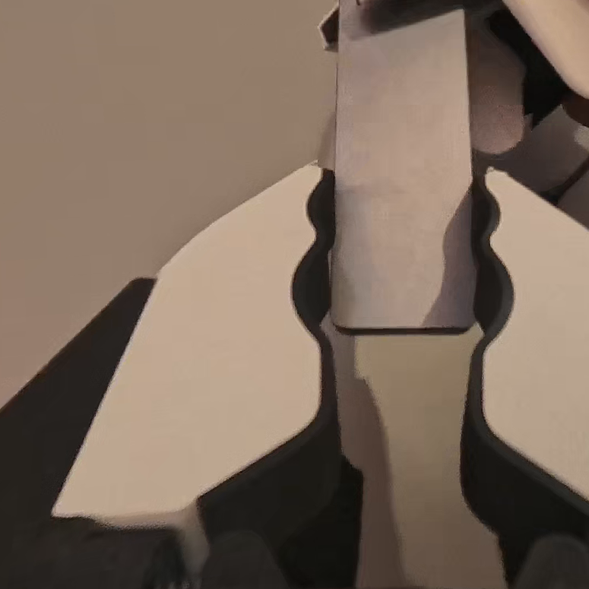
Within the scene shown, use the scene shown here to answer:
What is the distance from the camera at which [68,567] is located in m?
0.066

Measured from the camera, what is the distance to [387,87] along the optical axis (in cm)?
13.7

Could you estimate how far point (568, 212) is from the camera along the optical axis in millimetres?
258

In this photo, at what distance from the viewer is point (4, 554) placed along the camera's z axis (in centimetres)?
6.8

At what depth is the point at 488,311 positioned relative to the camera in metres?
0.100

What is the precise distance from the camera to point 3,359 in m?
0.251

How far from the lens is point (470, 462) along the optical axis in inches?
2.93

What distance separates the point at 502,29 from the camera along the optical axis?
18.0cm

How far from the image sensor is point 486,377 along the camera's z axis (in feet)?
0.250
